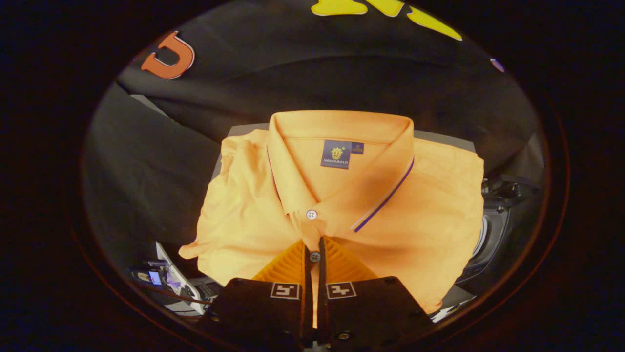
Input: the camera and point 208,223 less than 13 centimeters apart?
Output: no
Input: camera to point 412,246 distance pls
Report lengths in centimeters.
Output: 12
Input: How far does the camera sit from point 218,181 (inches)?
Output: 8
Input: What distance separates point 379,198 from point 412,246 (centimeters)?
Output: 6
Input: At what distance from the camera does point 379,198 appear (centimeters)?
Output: 14
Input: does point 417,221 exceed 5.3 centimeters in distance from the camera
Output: yes
